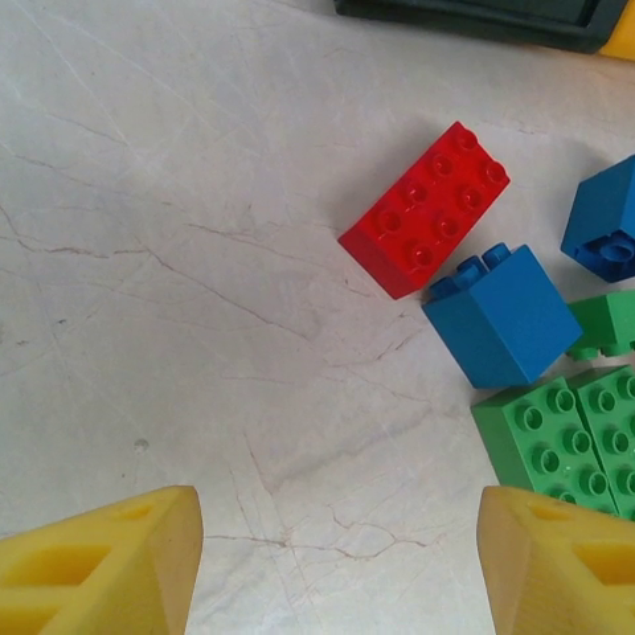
Turn this picture upside down. Is the blue lego located at <627, 217> then on the left or right of the red lego located at <406, 234>? Left.
Would the blue lego located at <627, 217> be on the left or right hand side of a person looking over the camera's shoulder? Right.
